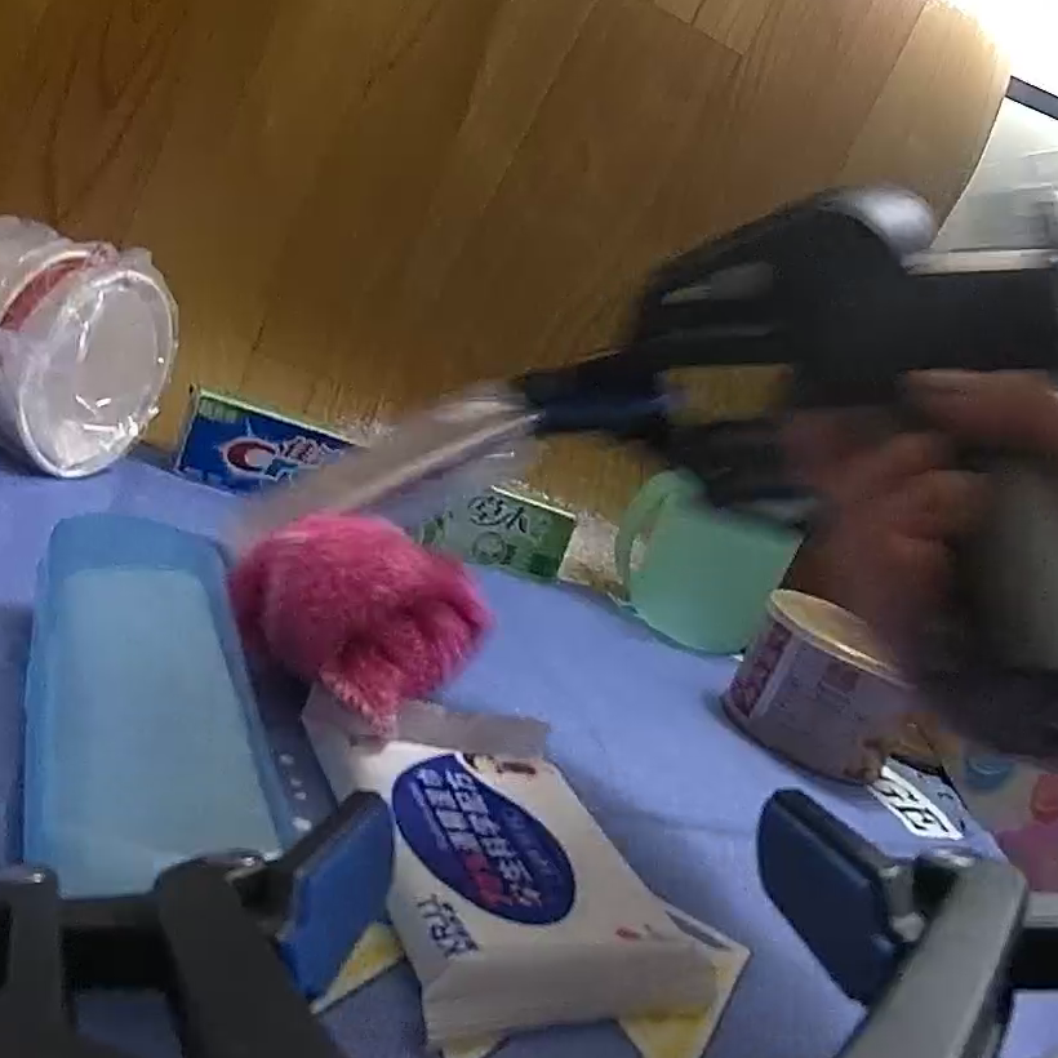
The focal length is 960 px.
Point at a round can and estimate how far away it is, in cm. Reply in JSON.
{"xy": [813, 688], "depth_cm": 39.2}
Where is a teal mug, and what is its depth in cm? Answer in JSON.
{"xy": [706, 565], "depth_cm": 49.6}
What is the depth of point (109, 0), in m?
0.370
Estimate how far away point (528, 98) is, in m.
0.460
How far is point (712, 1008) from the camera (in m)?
0.219
